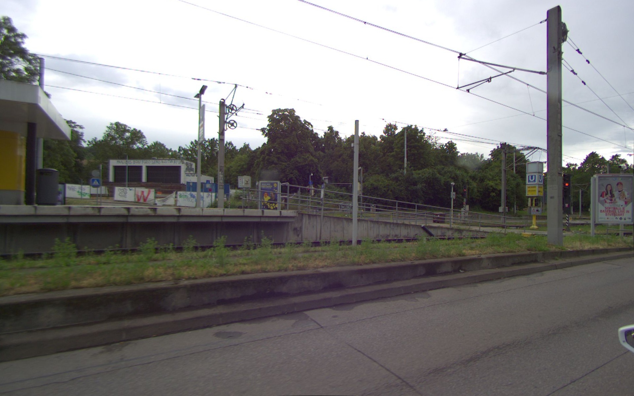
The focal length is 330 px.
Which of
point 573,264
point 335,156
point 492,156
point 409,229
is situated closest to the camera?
point 573,264

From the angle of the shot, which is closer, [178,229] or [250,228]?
[178,229]

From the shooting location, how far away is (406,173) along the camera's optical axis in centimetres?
3984

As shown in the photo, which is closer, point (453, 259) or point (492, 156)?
point (453, 259)

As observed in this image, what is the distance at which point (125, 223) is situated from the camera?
877cm

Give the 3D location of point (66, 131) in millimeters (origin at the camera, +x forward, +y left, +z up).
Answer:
(11515, 8970, 2339)

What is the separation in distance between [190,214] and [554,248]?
10179 mm

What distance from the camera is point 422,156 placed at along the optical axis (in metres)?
51.9

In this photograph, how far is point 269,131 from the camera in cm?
3794

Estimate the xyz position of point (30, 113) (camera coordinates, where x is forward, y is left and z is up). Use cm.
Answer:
(892, 793, 230)

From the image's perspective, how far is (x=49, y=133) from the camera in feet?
37.1

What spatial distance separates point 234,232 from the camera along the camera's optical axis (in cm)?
1033

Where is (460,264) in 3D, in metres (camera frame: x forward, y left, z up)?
(6.94, -3.02, -1.32)

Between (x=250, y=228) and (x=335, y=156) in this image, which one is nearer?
(x=250, y=228)

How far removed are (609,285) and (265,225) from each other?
8714 millimetres

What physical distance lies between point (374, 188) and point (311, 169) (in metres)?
7.73

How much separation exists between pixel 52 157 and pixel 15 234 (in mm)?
32329

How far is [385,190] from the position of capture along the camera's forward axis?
38504mm

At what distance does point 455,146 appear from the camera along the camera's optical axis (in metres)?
62.7

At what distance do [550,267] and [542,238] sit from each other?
106 inches

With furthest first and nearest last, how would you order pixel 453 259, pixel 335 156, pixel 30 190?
pixel 335 156
pixel 30 190
pixel 453 259

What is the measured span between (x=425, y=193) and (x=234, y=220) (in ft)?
115

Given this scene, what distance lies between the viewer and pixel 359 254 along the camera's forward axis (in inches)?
242
